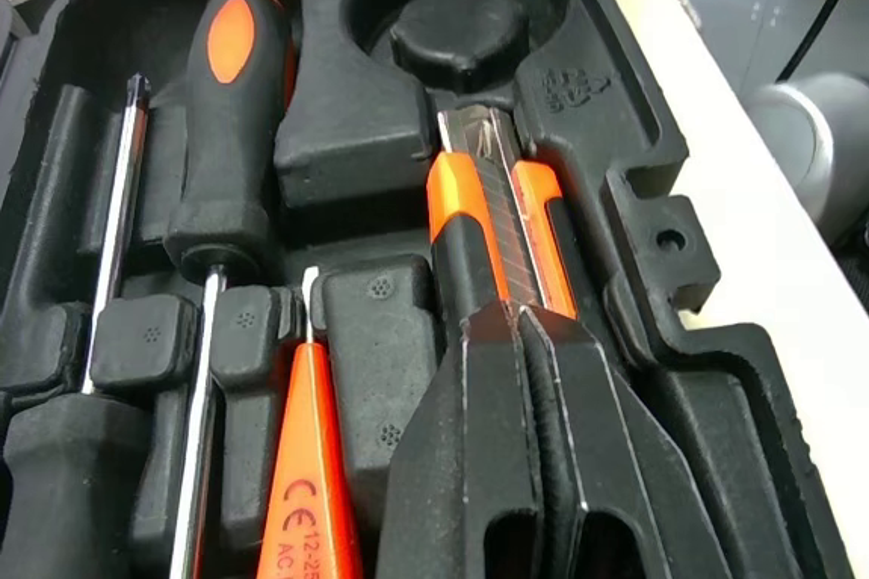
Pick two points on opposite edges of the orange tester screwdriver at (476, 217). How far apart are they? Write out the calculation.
Physical size ≈ 2.8 cm
Opposite edges: (430, 223), (562, 207)
Apparent size = √((562 − 430)² + (223 − 207)²) = 133 px
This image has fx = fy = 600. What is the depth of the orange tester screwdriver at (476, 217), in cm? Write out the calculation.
Distance = focal length × physical size / apparent size = 600 × 2.8 / 133 = 12.6 cm
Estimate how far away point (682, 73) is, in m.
0.173
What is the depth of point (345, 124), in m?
0.137
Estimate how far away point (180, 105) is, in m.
0.161
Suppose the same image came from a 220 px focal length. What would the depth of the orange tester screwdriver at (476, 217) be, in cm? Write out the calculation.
Distance = focal length × physical size / apparent size = 220 × 2.8 / 133 = 4.6 cm
